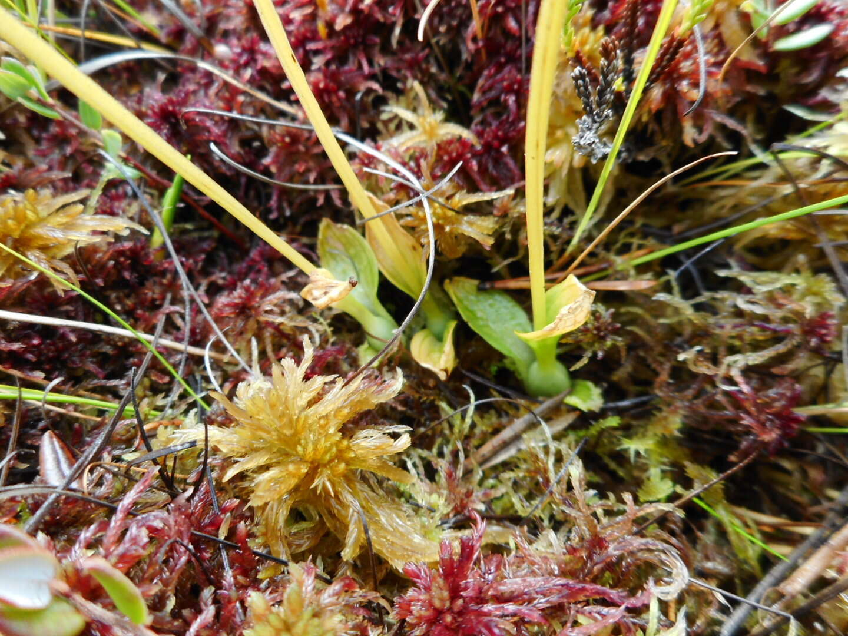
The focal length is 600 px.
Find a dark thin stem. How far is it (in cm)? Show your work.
Location: (175, 257)
Endpoints: (102, 150), (248, 372)
Size in the image = sqrt((248 - 102)^2 + (372 - 150)^2) = 266 px
Real size: about 2.7 cm
Depth = focal length * real size / size in the image = 600 * 2.7 / 266 = 6.1 cm
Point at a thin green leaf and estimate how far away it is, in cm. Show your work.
Location: (493, 319)
Endpoints: (454, 278), (533, 360)
Size in the image = sqrt((533 - 454)^2 + (360 - 278)^2) = 114 px
Real size: about 1.2 cm
Depth = focal length * real size / size in the image = 600 * 1.2 / 114 = 6.3 cm
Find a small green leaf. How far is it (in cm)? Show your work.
Location: (357, 268)
Endpoints: (328, 219), (384, 341)
Size in the image = sqrt((384 - 328)^2 + (341 - 219)^2) = 134 px
Real size: about 1.4 cm
Depth = focal length * real size / size in the image = 600 * 1.4 / 134 = 6.3 cm
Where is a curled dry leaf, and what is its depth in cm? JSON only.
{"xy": [564, 308], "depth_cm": 4.8}
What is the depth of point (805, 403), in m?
0.06
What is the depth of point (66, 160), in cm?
6.9
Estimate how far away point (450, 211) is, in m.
0.06
